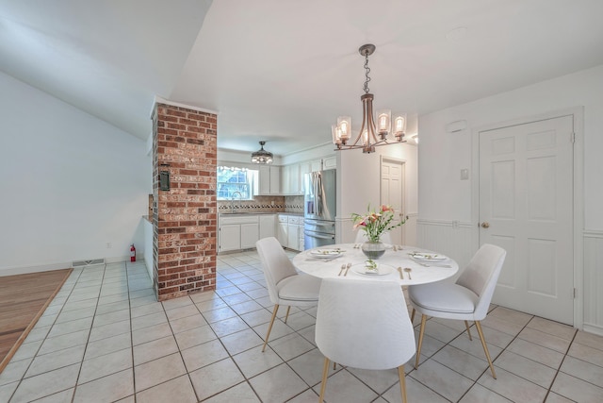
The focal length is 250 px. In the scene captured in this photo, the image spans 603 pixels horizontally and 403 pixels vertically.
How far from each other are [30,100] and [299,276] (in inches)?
200

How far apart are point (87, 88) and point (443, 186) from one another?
15.6ft

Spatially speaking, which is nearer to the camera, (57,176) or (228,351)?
(228,351)

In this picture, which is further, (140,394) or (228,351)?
(228,351)

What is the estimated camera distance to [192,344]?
199cm

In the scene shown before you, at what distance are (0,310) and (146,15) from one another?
10.9 feet

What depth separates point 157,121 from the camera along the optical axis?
2758 mm

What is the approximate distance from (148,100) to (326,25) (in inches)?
94.1

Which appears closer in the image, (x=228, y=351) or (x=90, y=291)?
(x=228, y=351)

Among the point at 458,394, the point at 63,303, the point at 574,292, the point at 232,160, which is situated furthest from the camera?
the point at 232,160

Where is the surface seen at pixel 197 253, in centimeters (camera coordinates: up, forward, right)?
(-63, 298, -126)

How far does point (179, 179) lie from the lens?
2.85 metres

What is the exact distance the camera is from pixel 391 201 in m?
4.67

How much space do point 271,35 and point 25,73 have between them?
4.10 m

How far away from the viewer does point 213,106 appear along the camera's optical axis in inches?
116

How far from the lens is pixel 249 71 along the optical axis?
2176 mm

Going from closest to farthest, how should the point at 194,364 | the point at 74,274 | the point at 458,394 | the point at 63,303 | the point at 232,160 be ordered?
the point at 458,394, the point at 194,364, the point at 63,303, the point at 74,274, the point at 232,160

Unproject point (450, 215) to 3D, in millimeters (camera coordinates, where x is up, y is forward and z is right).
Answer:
(-179, 3100, 1887)

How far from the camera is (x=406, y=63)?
2.07 m

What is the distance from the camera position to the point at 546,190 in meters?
2.42

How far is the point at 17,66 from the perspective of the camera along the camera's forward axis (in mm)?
3312

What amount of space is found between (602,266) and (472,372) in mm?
1633

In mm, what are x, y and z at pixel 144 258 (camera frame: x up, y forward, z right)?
(-1051, 4562, -2917)
